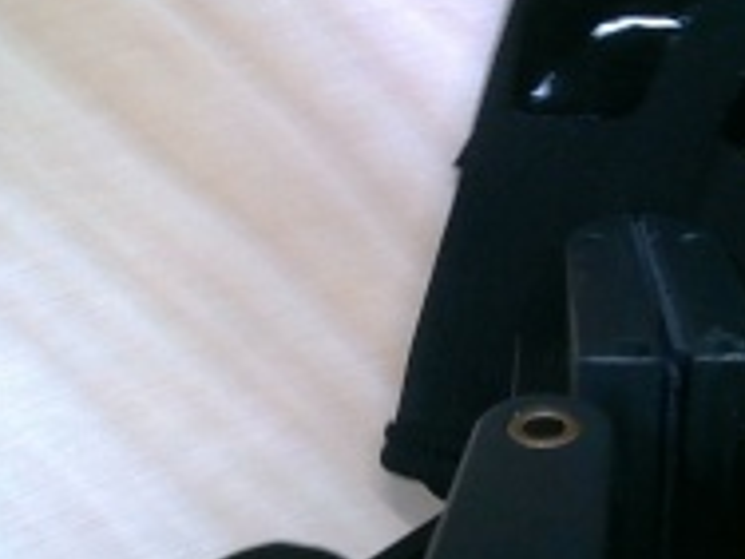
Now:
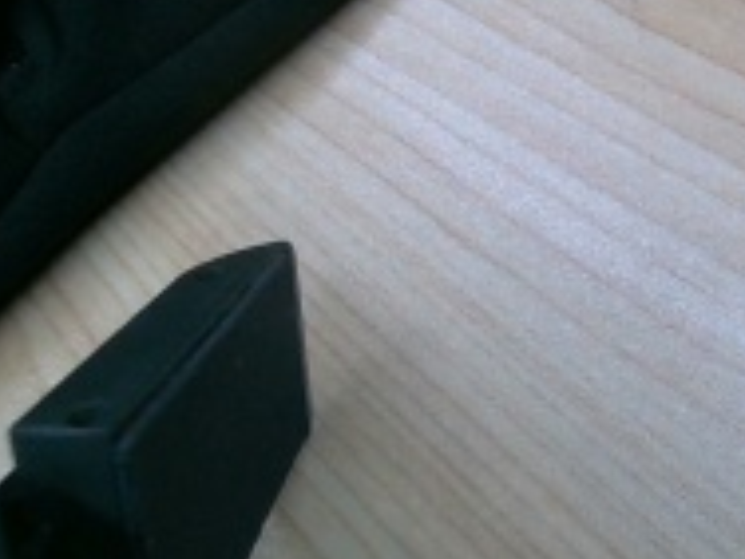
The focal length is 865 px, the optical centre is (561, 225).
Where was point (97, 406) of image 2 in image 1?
on the gripper
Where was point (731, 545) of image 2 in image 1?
out of view
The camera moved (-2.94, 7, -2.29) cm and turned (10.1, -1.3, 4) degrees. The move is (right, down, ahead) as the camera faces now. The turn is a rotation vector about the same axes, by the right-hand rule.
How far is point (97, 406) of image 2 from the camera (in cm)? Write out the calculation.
Match in image 1: it moves with the camera, so can't triangulate
Estimated depth ≈ 5.8 cm
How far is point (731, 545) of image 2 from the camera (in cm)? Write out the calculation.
Match in image 1: out of view, so can't triangulate
Estimated depth ≈ 9.5 cm
